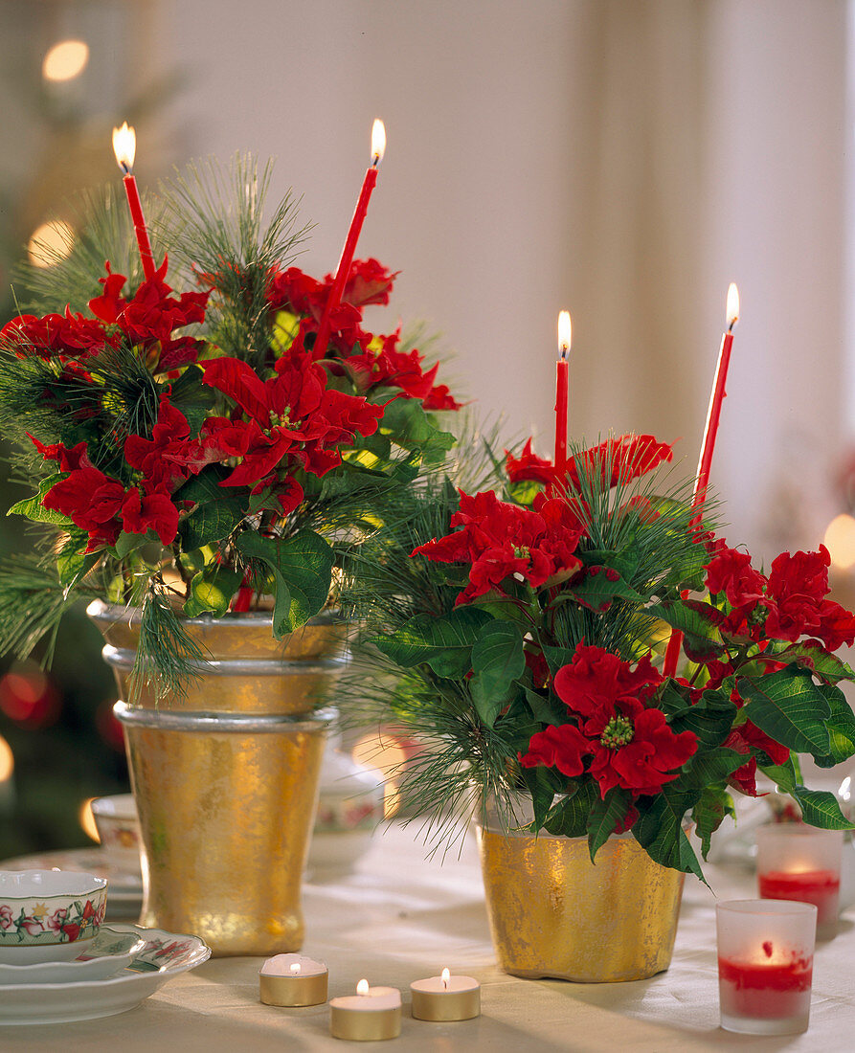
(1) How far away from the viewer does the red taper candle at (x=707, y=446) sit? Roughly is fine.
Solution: 1.08 meters
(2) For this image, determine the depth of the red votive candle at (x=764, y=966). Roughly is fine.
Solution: 0.94 meters
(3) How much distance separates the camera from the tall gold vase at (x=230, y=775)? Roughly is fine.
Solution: 1.06 meters
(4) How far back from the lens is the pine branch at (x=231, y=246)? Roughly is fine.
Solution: 1.14 meters
